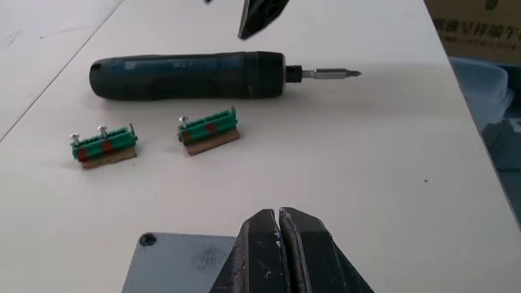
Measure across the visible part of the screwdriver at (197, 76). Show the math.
True span ≈ 24.2 cm
Endpoints: (90, 78), (360, 73)
Apparent span = sqrt((360 - 90)^2 + (78 - 73)^2) = 270 px
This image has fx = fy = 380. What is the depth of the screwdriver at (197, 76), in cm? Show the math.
Distance = focal length * true span / apparent span = 380 * 24.2 / 270 = 34.1 cm
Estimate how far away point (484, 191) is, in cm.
26.2
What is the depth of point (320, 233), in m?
0.076
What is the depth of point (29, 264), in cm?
23.3
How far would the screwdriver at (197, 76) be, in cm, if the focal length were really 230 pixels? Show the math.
Distance = focal length * true span / apparent span = 230 * 24.2 / 270 = 20.6 cm
